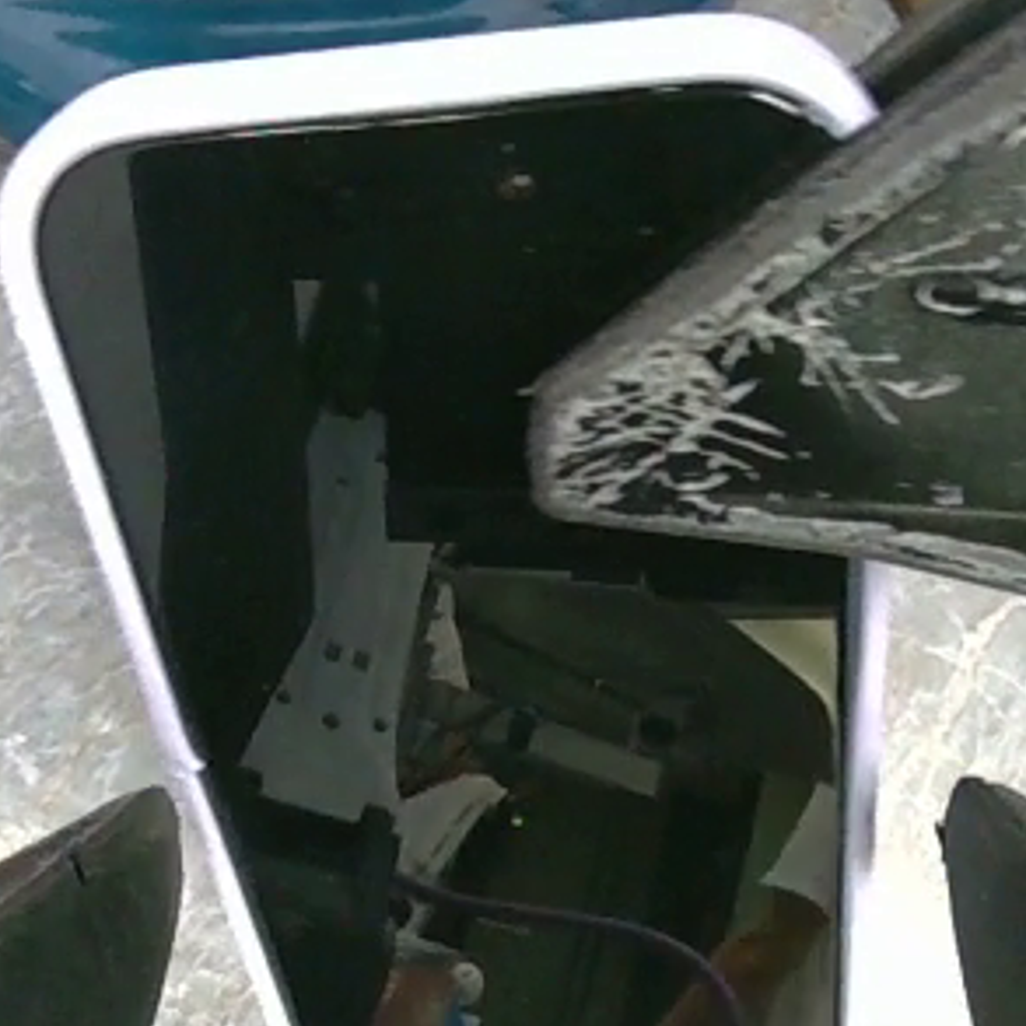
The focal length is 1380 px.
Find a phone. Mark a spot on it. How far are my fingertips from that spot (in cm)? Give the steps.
Where the fingertips would meet: at (560, 825), depth: about 14.9 cm
Phone: at (530, 772), depth: about 15.2 cm
Forward = object depth - fingertip depth = 15.2 - 14.9 = 0.3 cm
Right of the fingertips: about -0.3 cm
Down from the fingertips: about -0.5 cm
Distance = sqrt(forward^2 + right^2 + down^2) = sqrt(0.3^2 + (-0.3)^2 + (-0.5)^2) = 0.7 cm
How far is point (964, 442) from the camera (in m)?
0.113
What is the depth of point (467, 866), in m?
0.161
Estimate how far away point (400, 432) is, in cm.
12.6
